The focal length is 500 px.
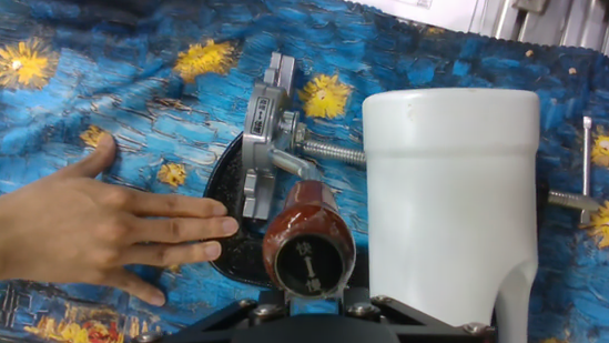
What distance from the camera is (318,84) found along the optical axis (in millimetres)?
470

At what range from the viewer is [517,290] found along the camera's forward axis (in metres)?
0.38

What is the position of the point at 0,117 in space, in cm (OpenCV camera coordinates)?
(-28.3, -5.1, 47.9)

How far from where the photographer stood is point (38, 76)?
1.582 ft

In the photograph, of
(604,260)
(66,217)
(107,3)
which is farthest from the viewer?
(107,3)

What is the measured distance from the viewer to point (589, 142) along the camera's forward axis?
449mm

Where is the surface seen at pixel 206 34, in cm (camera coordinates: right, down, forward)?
(-9.3, -13.0, 47.8)

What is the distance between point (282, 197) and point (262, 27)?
16.4 cm

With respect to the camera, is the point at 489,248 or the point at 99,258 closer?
the point at 489,248

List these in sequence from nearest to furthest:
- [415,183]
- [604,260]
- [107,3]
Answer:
[415,183] → [604,260] → [107,3]

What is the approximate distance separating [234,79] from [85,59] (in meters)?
0.14

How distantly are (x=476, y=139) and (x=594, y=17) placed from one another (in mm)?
249

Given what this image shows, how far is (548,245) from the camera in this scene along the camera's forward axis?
442 mm

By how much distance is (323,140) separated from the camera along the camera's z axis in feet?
1.51

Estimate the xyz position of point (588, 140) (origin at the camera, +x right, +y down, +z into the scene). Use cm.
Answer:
(25.9, -2.8, 44.9)

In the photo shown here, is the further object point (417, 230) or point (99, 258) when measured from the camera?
point (99, 258)

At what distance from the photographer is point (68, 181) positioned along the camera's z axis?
399mm

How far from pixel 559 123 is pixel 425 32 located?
0.490 ft

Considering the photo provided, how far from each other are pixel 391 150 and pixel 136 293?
0.25m

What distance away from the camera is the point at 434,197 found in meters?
0.33

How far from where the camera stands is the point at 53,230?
1.230ft

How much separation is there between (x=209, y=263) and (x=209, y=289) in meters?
0.02

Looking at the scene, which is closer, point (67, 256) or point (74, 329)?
point (67, 256)
